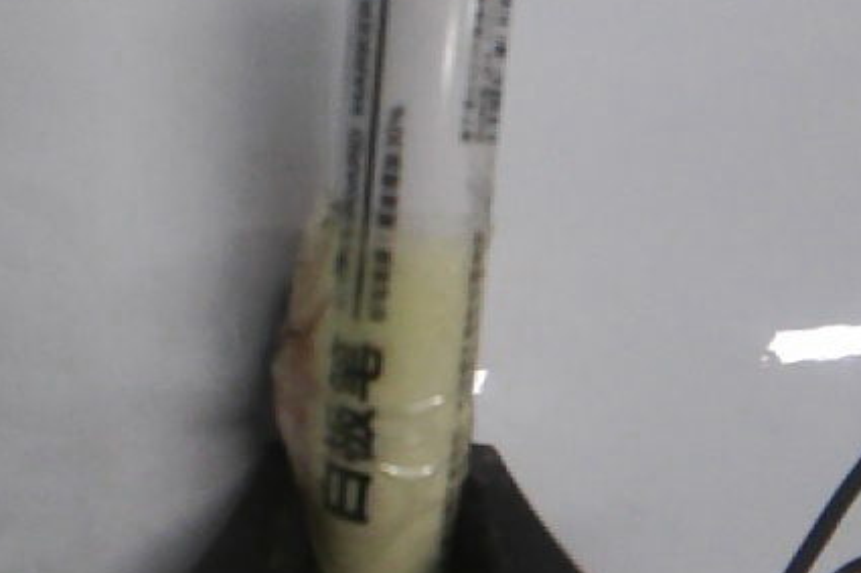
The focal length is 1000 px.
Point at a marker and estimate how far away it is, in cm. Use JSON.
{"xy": [412, 197], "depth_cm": 9.1}
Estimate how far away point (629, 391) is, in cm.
12.6
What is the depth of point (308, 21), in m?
0.114
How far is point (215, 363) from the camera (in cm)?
11.3
